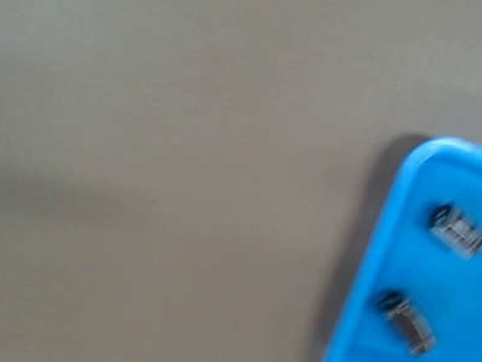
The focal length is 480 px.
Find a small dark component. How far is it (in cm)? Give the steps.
Position in the image: (453, 227)
Edges: (433, 211), (480, 249)
Size in pixels = √((480 − 433)² + (249 − 211)²) = 60 px
True size ≈ 5.3 cm
Depth = focal length × true size / size in pixels = 480 × 5.3 / 60 = 42.4 cm
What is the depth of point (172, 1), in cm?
36.8
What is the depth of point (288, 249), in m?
0.441
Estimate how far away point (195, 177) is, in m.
0.412
